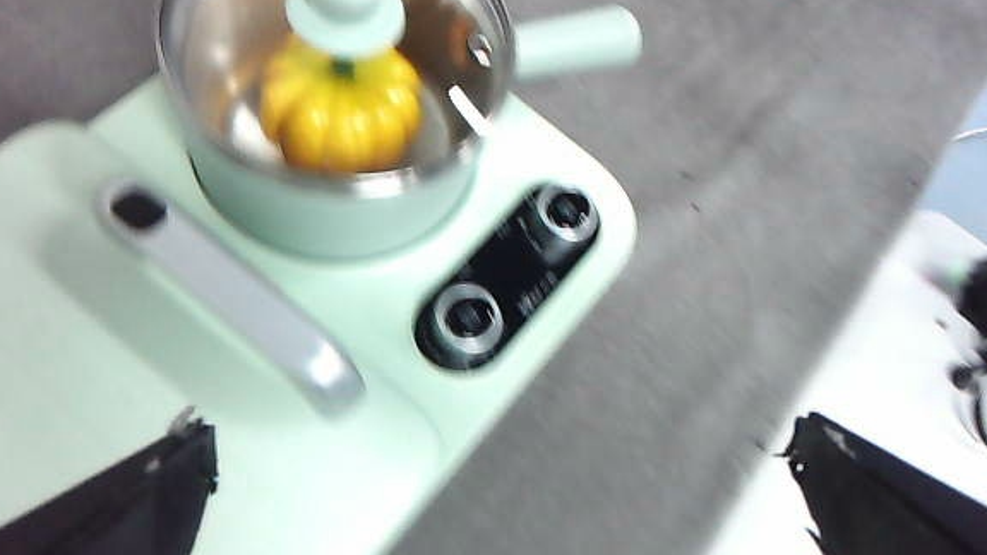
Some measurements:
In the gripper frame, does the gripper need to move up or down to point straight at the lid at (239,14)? up
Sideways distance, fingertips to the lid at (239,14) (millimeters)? left: 126
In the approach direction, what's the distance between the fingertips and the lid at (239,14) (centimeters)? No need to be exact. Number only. 27
